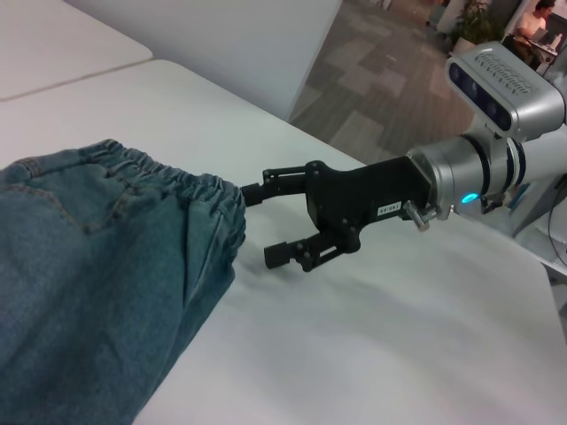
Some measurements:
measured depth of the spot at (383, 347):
16.8 in
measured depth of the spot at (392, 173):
15.9 in
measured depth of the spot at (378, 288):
19.5 in
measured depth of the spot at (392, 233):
23.7 in
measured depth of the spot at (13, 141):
18.1 in
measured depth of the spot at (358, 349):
16.3 in
